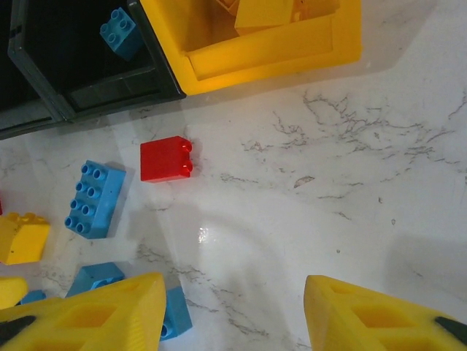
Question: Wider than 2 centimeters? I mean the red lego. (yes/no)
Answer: yes

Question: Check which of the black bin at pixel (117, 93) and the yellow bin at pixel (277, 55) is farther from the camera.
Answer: black bin

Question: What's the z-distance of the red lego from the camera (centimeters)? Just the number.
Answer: 22.6

